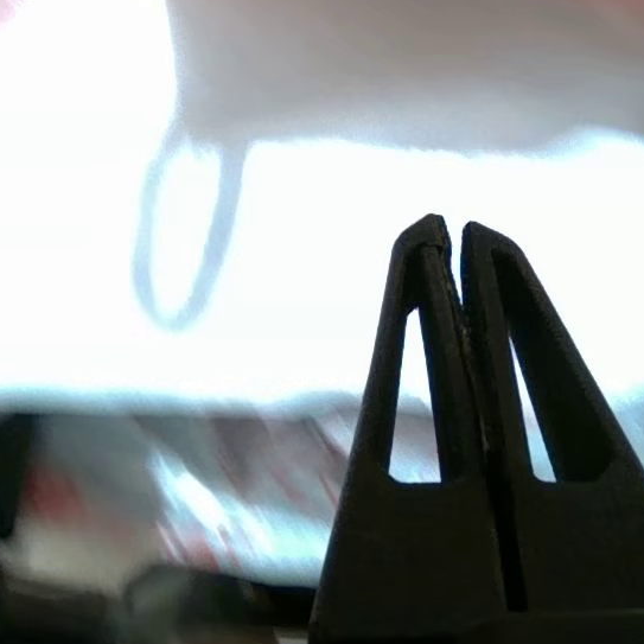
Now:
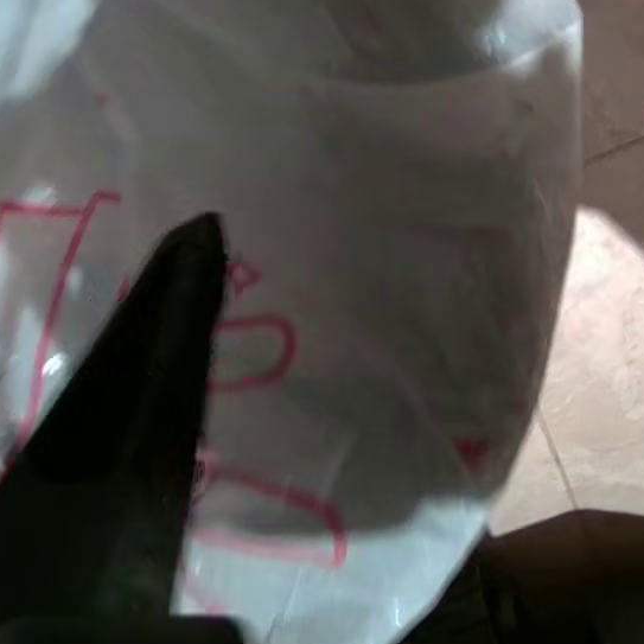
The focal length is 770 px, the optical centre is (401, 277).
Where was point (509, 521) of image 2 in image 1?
hidden
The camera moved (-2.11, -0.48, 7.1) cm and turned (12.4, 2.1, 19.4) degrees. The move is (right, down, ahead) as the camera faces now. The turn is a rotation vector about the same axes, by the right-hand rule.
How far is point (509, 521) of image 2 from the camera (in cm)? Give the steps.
In image 1: hidden, so can't triangulate
Depth ≈ 57.4 cm
